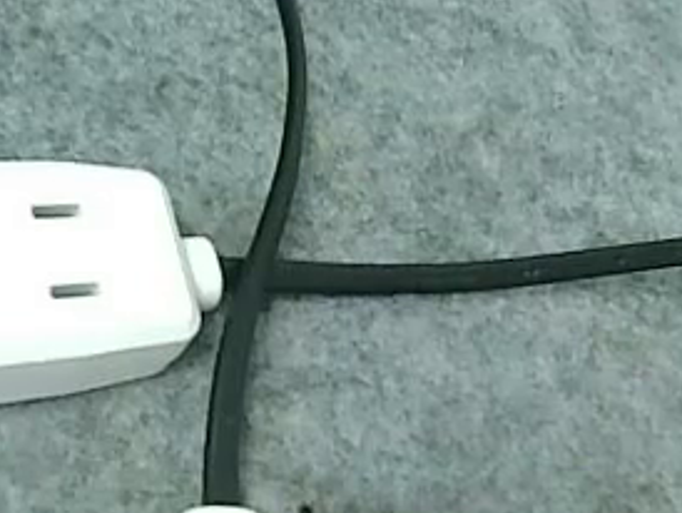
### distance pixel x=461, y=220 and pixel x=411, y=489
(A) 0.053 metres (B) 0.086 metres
(A)

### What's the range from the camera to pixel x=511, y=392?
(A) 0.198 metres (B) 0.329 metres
(A)

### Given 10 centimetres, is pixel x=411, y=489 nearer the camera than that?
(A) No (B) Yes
(A)

